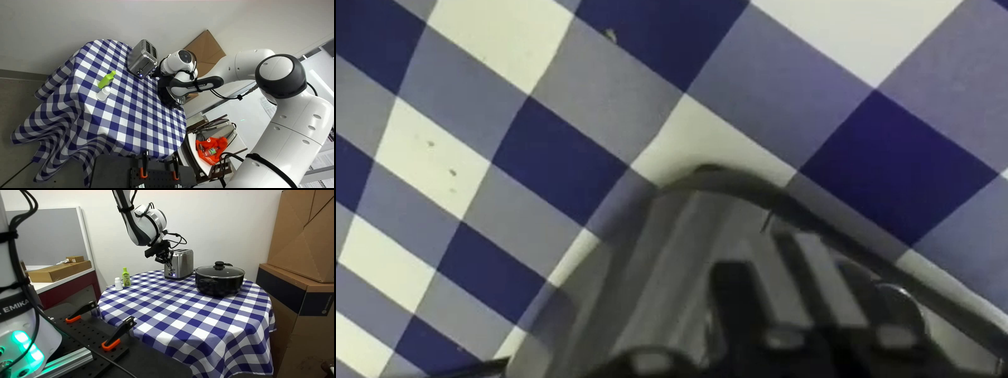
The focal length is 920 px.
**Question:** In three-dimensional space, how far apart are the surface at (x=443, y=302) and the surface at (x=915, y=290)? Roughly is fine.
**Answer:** 23 centimetres

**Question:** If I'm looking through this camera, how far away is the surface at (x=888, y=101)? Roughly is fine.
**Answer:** 28 centimetres

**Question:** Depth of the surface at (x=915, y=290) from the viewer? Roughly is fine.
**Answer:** 32 centimetres

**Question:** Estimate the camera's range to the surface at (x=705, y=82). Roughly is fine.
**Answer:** 30 centimetres

